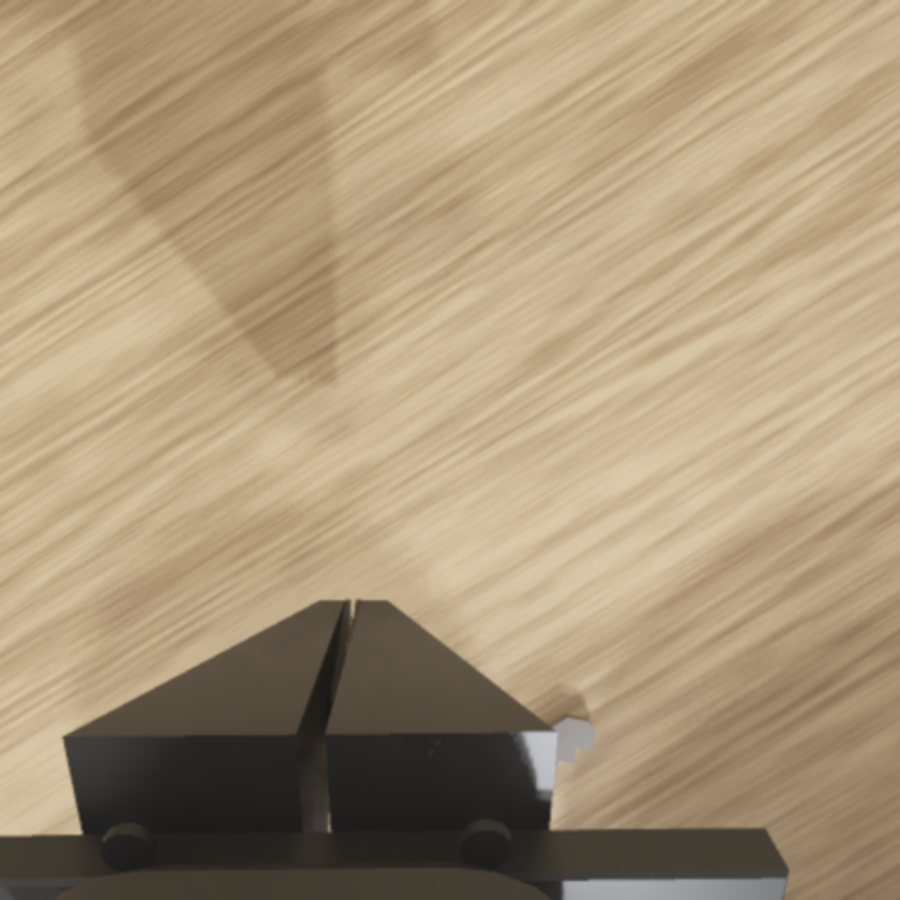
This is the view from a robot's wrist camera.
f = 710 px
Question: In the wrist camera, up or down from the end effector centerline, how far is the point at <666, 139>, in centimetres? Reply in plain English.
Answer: Go 8.0 cm up.

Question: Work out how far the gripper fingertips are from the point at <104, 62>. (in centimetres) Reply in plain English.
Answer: roughly 13.4 cm

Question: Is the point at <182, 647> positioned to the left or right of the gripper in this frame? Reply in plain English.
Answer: That's left.

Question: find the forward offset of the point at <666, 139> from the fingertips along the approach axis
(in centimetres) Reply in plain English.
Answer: Roughly 5.4 cm.

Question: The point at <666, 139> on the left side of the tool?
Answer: No

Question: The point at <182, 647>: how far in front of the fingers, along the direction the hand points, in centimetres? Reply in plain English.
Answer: Estimated 2.1 cm.

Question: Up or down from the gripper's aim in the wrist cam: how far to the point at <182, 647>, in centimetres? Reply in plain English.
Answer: Roughly 2.2 cm down.

